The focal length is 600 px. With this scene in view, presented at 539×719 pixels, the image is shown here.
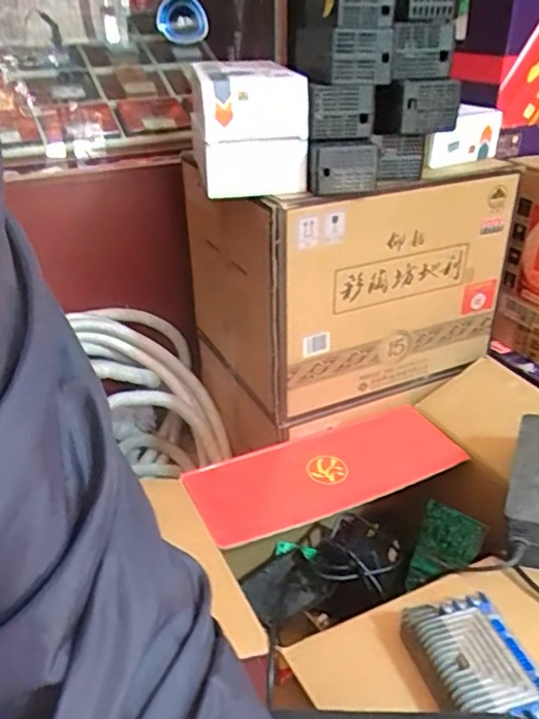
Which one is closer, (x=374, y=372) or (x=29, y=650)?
(x=29, y=650)

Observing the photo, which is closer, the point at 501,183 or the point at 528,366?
the point at 501,183

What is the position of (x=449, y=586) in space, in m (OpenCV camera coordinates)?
(0.192, 0.241, 0.643)

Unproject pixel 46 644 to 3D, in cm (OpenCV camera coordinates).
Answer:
(-8.9, 11.4, 24.4)

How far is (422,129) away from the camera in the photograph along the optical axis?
68.9 cm

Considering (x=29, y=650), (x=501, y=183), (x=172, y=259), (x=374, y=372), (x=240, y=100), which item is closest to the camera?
(x=29, y=650)

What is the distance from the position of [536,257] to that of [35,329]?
2.637 feet

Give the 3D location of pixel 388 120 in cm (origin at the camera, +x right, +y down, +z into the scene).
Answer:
(13.6, -27.3, 68.3)

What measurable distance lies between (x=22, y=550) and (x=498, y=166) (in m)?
0.757

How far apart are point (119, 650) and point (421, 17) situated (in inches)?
24.88

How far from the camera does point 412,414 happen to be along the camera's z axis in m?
0.889

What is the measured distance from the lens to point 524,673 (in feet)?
1.584

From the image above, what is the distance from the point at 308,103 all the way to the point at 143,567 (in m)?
0.540

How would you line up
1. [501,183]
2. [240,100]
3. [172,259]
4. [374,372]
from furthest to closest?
[172,259], [374,372], [501,183], [240,100]

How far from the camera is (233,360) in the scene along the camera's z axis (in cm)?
92.8

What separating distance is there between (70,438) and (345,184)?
0.503m

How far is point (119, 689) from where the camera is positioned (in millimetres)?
257

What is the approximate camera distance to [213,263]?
2.983 feet

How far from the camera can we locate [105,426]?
0.885ft

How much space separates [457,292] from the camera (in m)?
0.863

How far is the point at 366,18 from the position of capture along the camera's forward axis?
609 mm

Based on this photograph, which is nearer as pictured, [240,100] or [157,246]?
[240,100]

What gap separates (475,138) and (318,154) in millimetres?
259
